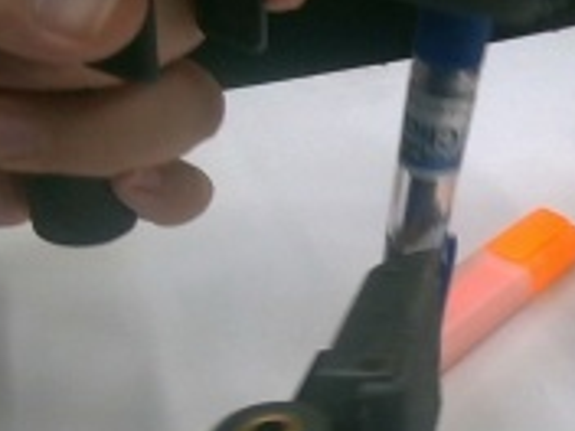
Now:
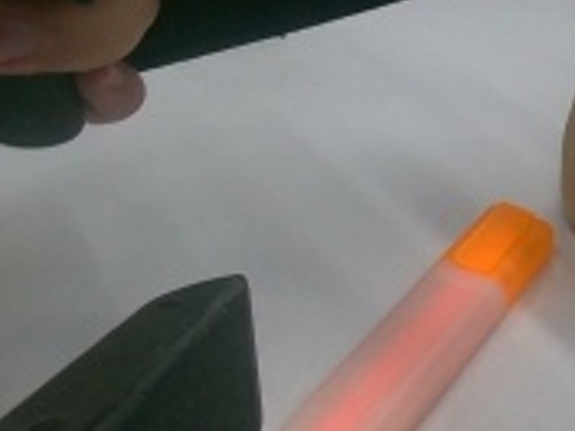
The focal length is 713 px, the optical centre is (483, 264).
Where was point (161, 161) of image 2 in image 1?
[269, 155]
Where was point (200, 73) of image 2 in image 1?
[310, 90]
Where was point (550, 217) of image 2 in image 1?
out of view
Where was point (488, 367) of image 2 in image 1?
[510, 338]
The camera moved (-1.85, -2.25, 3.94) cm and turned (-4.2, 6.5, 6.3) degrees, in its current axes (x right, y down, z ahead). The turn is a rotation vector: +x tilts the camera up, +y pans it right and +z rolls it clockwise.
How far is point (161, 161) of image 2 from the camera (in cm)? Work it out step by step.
Same point in image 1: (269, 155)
Lens distortion: small
Corrected for the turn = (269, 155) rotated by (4.2, -6.5, -6.3) degrees = (159, 125)
Disparity in y = 125 − 161 = -36 px
Pixels from centre = 125 − 264 = -139 px
Depth = (focal length × move down − pixels from centre × move ahead) ÷ disparity = (713 × (-2.25) − (-139) × 3.94) ÷ (-36) = (-1604.25 − (-547.66)) ÷ (-36) = -1056.59 ÷ (-36) = 29.3 cm
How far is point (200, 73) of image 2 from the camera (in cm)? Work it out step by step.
Same point in image 1: (310, 90)
Lens distortion: small
Corrected for the turn = (310, 90) rotated by (4.2, -6.5, -6.3) degrees = (195, 52)
Disparity in y = 52 − 73 = -21 px
Pixels from centre = 52 − 264 = -212 px
Depth = (focal length × move down − pixels from centre × move ahead) ÷ disparity = (713 × (-2.25) − (-212) × 3.94) ÷ (-21) = (-1604.25 − (-835.28)) ÷ (-21) = -768.97 ÷ (-21) = 36.6 cm
